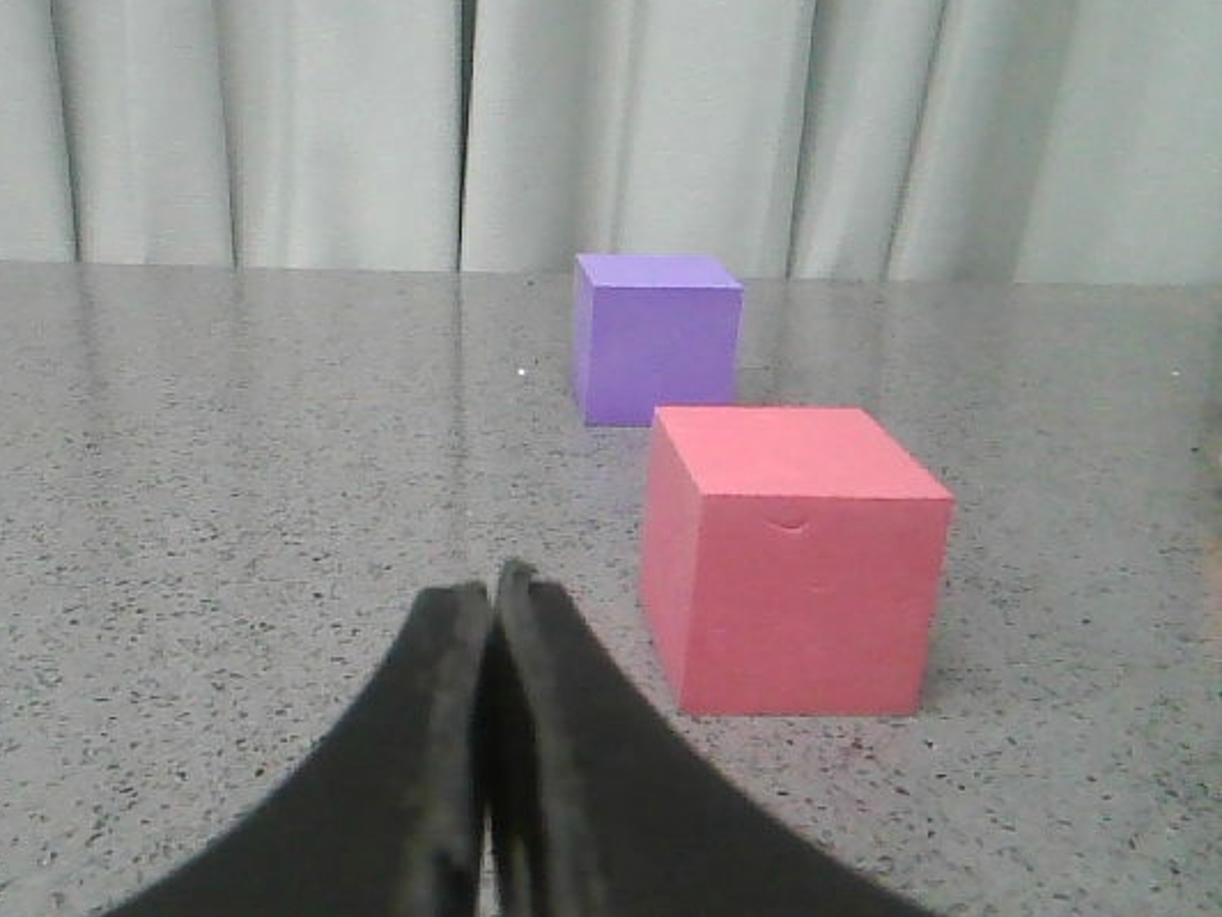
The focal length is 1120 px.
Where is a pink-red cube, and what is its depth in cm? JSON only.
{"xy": [795, 527], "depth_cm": 26.3}
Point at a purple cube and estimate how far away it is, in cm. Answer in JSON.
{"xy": [653, 316], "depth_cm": 45.2}
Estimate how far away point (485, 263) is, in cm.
72.0
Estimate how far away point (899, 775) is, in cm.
25.9
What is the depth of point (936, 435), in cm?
46.7
